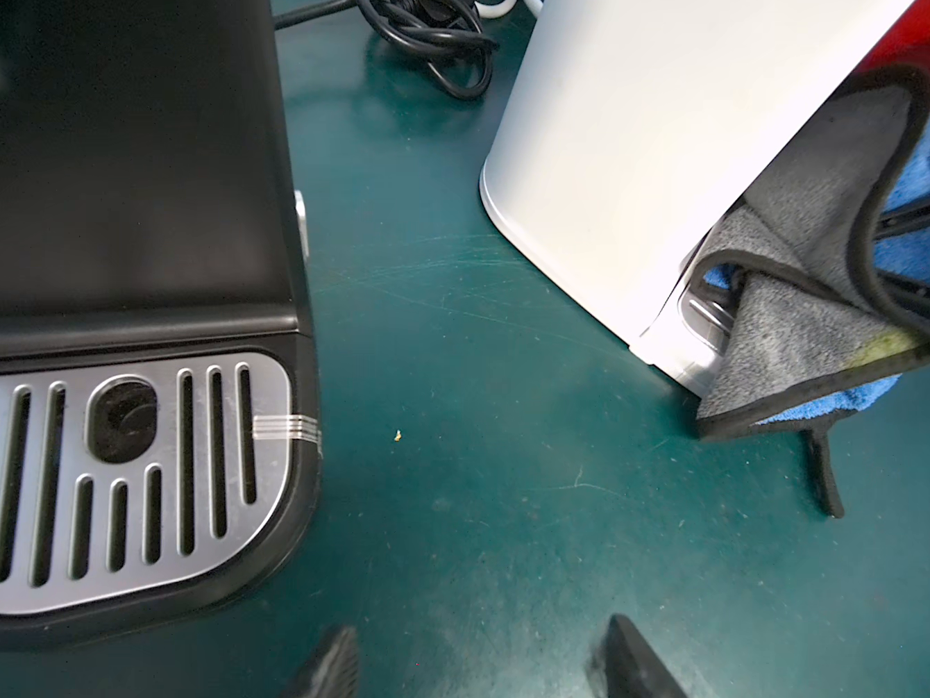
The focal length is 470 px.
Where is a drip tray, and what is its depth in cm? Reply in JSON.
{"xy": [118, 485], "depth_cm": 14.4}
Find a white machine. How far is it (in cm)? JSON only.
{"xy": [710, 17], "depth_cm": 13.7}
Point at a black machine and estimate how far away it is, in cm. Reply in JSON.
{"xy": [62, 225], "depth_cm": 12.6}
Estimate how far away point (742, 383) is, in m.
0.205
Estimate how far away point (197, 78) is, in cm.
10.6
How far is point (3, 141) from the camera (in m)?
0.106
